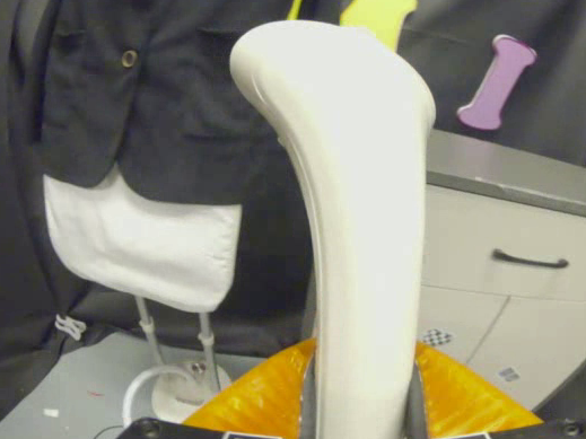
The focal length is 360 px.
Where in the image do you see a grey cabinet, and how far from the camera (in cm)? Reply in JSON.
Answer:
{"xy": [539, 271], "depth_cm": 40.4}

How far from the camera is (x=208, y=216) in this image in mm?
467

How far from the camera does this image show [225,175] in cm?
45.0

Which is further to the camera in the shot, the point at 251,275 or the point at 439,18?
the point at 251,275

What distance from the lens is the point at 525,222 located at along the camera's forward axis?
1.237 ft

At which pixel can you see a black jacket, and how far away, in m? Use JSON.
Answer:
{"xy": [177, 34], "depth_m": 0.388}

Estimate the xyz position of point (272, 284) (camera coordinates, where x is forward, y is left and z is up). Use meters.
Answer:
(1.013, 0.062, -0.210)

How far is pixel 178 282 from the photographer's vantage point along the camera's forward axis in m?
0.48

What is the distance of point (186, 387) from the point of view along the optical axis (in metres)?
0.89

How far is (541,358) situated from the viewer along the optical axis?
480 mm

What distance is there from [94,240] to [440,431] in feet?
1.77

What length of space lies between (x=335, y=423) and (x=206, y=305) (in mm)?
413

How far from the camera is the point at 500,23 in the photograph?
673 mm

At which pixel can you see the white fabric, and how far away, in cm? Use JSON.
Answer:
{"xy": [143, 243], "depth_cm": 47.0}

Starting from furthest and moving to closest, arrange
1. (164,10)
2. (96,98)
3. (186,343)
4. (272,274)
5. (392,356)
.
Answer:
(186,343) > (272,274) > (96,98) > (164,10) > (392,356)

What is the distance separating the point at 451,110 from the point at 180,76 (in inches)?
27.13

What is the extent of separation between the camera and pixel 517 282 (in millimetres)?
417

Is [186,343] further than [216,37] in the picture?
Yes

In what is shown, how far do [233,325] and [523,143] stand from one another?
1083 millimetres

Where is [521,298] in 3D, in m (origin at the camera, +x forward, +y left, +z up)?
(0.427, -0.312, -0.135)

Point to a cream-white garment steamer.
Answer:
(353,237)
